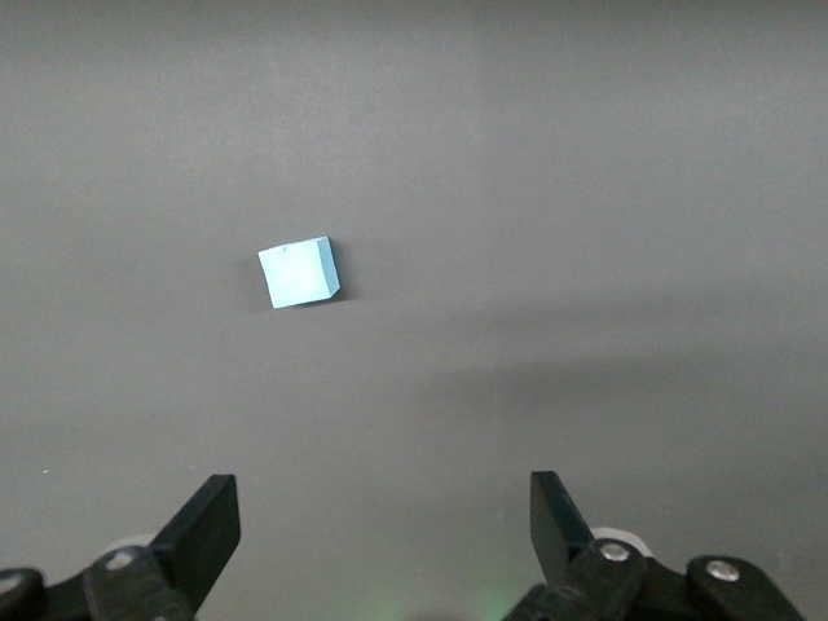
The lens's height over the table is 55 centimeters.
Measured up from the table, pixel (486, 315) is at 0 centimeters.
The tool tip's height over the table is 41 centimeters.
